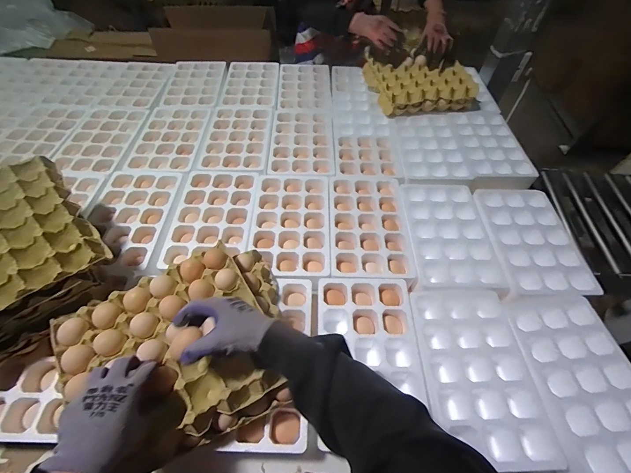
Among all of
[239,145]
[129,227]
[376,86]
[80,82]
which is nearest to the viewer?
[129,227]

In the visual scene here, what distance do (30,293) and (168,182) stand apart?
42.0 cm

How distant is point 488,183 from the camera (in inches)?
32.49

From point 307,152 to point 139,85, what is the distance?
29.11 inches

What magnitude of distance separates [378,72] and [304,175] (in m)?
0.493

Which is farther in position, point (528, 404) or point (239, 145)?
point (239, 145)

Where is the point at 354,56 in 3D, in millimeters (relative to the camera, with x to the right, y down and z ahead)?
(167, -775, 1297)

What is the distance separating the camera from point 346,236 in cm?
72.3

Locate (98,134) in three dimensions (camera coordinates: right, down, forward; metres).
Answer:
(-0.687, -0.322, 0.955)

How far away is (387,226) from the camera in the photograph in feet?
2.436

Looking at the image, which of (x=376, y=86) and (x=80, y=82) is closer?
(x=376, y=86)

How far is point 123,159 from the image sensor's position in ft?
2.879

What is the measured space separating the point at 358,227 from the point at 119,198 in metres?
0.625

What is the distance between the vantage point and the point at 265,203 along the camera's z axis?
78.1cm

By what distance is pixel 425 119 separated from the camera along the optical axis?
1.010 m

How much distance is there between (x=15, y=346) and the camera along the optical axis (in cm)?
51.3

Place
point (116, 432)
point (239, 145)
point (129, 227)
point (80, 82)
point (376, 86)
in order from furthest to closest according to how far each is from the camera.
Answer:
1. point (80, 82)
2. point (376, 86)
3. point (239, 145)
4. point (129, 227)
5. point (116, 432)

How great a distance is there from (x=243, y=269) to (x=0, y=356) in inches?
16.75

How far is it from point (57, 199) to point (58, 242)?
91 millimetres

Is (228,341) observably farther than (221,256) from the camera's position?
No

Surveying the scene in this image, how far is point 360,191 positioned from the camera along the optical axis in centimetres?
81.9

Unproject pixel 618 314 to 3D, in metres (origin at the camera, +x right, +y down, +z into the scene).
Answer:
(1.102, 0.283, 1.098)

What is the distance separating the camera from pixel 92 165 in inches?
34.36
